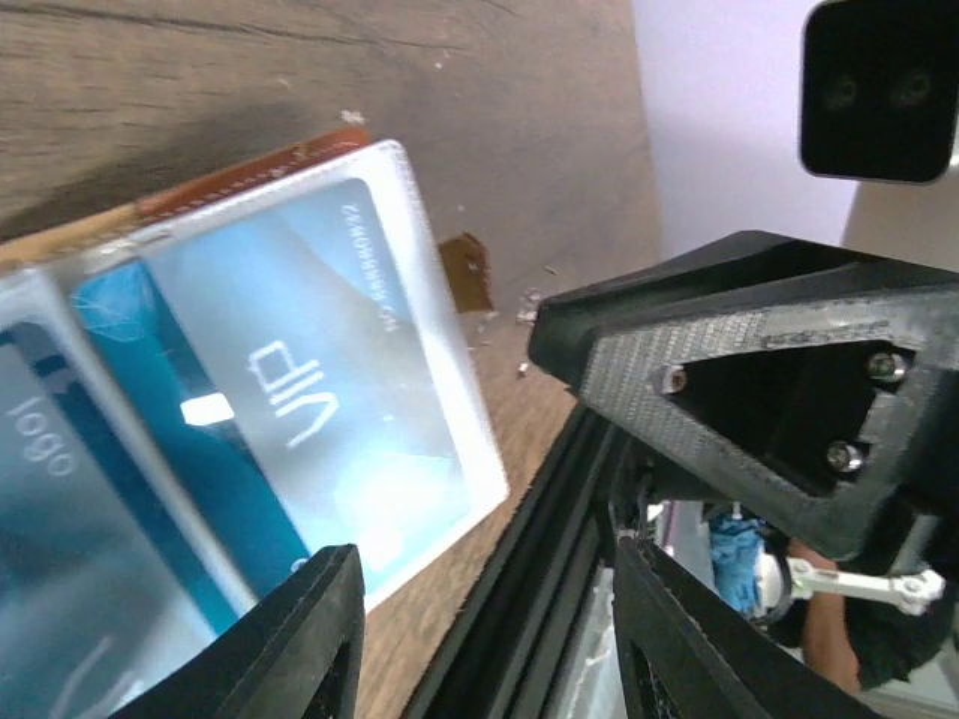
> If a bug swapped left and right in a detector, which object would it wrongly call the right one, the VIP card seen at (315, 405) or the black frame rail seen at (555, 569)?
The VIP card.
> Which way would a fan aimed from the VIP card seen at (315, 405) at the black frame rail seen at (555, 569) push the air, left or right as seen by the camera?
Right.
